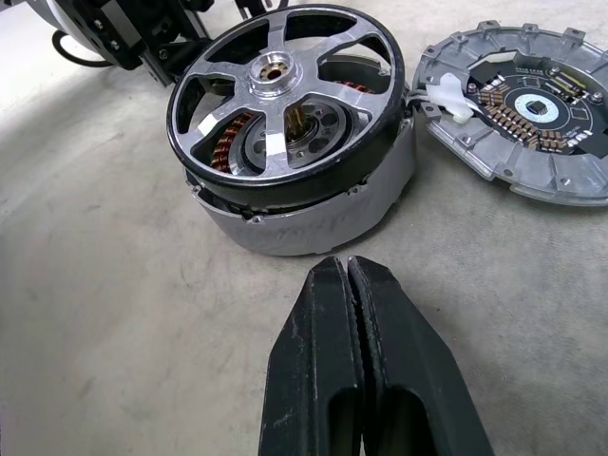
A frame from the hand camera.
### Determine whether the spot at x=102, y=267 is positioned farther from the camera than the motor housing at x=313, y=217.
yes

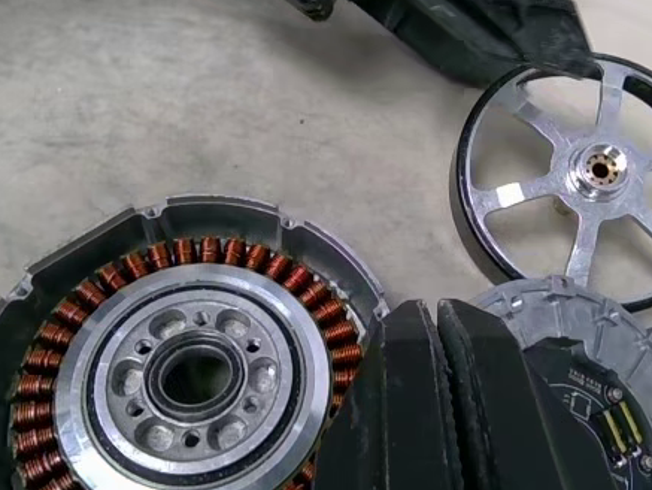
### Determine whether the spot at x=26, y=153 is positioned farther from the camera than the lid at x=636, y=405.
yes

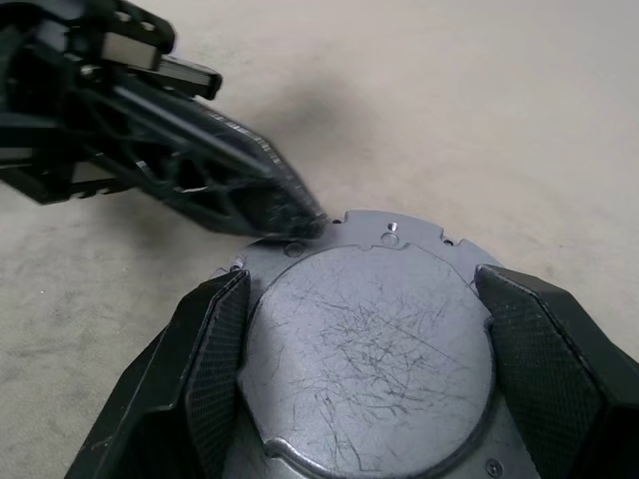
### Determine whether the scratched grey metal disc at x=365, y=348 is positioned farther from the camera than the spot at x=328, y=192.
no

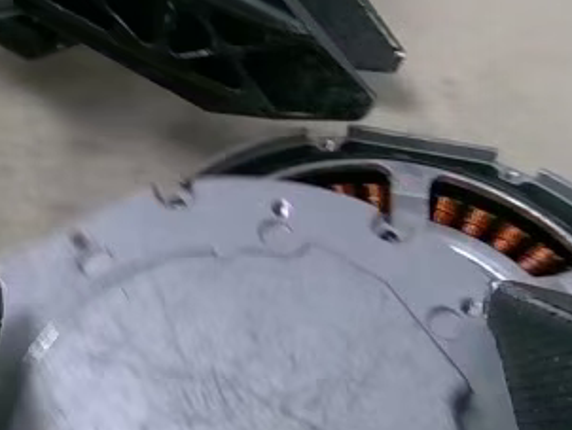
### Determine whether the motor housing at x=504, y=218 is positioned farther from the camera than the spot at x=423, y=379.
yes

